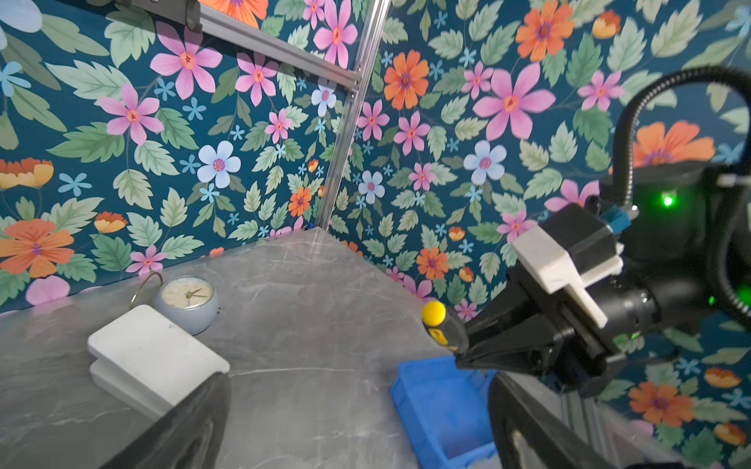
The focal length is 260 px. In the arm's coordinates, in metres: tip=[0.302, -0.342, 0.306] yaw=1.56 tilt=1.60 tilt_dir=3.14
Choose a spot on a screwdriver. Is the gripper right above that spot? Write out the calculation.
Screwdriver: pixel (442, 323)
Where the gripper would land: below the picture
Gap right in the picture: about 0.079 m
Gap up in the picture: about 0.094 m
Picture right, in the arm's axes = (cos(yaw), sin(yaw)) = (cos(1.56), sin(1.56)) = (0.011, 1.000)
Picture up, in the arm's axes = (-sin(yaw), cos(yaw)) = (-1.000, 0.011)
Move = gap right * picture right + gap up * picture up = 0.079 * (0.011, 1.000) + 0.094 * (-1.000, 0.011) = (-0.093, 0.080) m
Goal = tip + move = (0.302, -0.342) + (-0.093, 0.080) = (0.209, -0.262) m
Distance to move = sqrt((-0.093)^2 + 0.080^2) = 0.123 m
Lined up (within 0.02 m)? 0.123 >= 0.02, so no
